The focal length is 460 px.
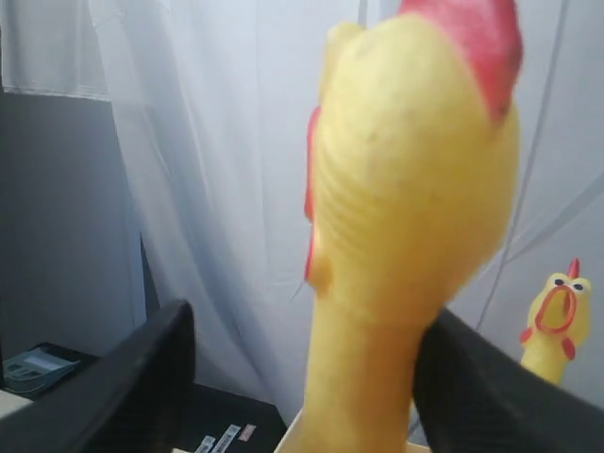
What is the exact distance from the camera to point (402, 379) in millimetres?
97

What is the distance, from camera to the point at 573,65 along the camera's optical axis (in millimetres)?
380

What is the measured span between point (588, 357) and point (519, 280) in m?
0.09

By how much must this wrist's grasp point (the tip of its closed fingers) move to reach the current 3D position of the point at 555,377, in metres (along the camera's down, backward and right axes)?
(0.077, -0.183, 0.163)

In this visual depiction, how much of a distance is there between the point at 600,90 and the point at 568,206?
0.10 meters

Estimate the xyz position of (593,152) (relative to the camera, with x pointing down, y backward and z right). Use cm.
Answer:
(-4.5, -39.2, 24.5)

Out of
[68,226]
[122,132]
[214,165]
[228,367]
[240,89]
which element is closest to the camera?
[240,89]

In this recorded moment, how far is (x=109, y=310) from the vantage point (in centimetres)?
88.7

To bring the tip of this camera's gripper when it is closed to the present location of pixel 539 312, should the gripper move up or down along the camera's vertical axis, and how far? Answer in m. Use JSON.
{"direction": "down", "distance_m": 0.038}

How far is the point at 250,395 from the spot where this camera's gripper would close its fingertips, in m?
0.69

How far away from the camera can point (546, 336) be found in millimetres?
304

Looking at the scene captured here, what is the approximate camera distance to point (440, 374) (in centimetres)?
9.6

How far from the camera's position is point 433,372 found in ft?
0.33

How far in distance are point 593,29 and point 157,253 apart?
631 mm

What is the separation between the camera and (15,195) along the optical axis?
0.87 metres

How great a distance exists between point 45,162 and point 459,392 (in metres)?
0.86

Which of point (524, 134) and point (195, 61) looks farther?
point (195, 61)

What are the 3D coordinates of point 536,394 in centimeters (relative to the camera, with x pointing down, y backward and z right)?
(2.9, -7.4, 3.7)

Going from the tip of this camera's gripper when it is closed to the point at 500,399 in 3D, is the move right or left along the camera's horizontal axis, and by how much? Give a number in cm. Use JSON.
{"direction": "right", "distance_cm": 2.9}

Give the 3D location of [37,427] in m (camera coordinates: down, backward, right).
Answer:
(0.031, -0.066, -0.037)

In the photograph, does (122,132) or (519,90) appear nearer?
(519,90)

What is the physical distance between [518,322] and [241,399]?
47.7 centimetres

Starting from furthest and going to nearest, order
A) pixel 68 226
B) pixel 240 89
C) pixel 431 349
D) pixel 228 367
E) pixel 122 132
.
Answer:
pixel 68 226
pixel 228 367
pixel 122 132
pixel 240 89
pixel 431 349

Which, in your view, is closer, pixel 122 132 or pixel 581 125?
pixel 581 125

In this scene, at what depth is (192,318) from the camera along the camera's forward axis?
0.383ft

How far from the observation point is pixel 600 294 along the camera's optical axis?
420 mm

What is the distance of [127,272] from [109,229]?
0.273 ft
